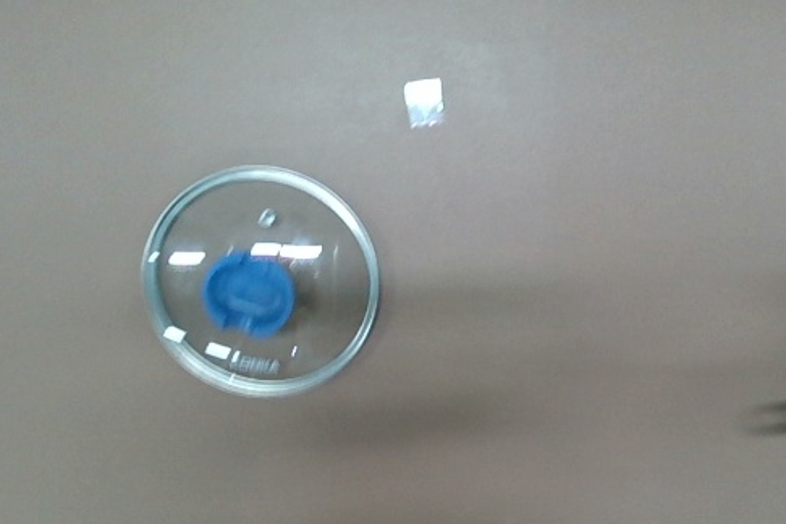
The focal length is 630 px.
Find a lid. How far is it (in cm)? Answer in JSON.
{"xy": [261, 280], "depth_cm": 43.0}
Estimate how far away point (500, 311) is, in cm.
49.6
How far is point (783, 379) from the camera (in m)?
0.53
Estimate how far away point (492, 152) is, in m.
0.47
